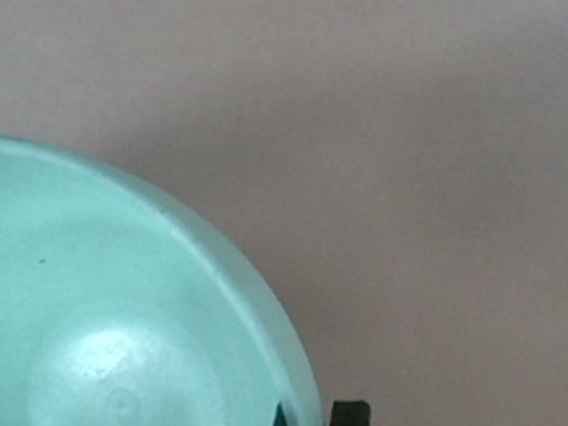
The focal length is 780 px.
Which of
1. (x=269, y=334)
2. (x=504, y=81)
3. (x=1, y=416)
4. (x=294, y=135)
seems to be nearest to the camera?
(x=269, y=334)

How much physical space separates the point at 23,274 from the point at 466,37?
213 mm

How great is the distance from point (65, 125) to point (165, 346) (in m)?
0.20

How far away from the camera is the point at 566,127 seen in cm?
33.2

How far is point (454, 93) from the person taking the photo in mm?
338

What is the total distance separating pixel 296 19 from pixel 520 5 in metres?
0.10

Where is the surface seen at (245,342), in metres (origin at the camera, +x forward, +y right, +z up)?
(0.201, -0.009, -0.032)

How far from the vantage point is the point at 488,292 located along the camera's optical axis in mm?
359

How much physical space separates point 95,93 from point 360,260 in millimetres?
146

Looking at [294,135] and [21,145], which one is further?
[294,135]

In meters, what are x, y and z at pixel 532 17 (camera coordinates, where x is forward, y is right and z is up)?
(0.323, 0.108, 0.085)

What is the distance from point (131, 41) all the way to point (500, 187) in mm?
182

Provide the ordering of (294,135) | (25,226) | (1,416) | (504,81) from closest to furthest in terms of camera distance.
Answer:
(25,226), (1,416), (504,81), (294,135)

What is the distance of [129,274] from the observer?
204 mm

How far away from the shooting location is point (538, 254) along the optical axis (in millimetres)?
350

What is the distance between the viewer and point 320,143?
35.7 centimetres

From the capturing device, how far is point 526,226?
348 mm

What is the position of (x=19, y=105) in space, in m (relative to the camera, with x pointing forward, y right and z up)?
(0.380, -0.124, 0.051)

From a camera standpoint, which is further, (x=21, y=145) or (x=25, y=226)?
(x=25, y=226)

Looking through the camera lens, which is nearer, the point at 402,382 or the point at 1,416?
the point at 1,416

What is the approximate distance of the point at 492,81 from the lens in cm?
33.4

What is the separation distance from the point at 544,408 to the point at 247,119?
7.80 inches

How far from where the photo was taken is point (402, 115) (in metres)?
0.35
